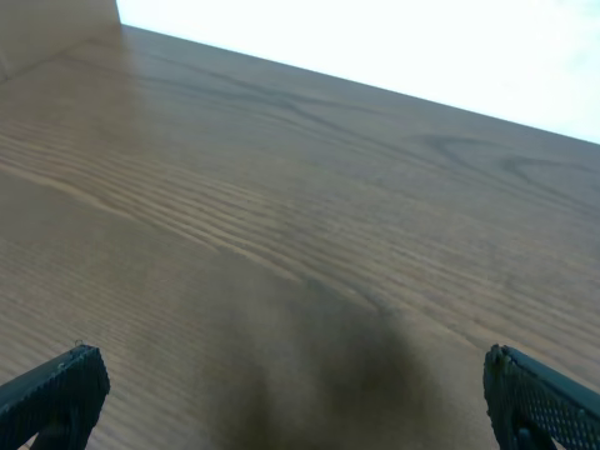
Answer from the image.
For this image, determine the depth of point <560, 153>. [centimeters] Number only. 49
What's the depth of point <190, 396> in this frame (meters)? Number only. 0.26
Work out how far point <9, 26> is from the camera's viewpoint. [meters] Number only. 0.50
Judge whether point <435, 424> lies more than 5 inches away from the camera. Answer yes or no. yes
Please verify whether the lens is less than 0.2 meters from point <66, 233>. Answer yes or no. no
